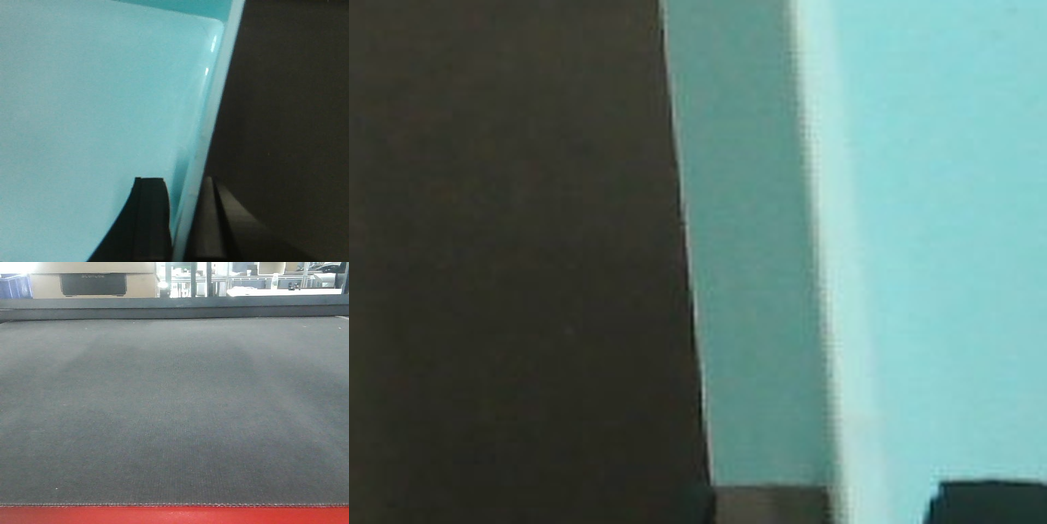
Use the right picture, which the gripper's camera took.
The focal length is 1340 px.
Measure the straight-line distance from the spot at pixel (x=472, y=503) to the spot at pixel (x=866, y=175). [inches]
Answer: Best guess: 13.7 inches.
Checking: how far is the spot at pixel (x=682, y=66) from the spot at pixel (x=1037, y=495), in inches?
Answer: ~4.9 inches
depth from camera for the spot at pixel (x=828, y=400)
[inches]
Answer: Maybe 4.4 inches.
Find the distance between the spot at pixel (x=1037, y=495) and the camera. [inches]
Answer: Its depth is about 3.9 inches.
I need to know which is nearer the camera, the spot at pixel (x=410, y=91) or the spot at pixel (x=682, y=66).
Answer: The nearer one is the spot at pixel (x=682, y=66).
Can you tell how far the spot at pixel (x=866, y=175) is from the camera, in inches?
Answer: It's 8.8 inches away.
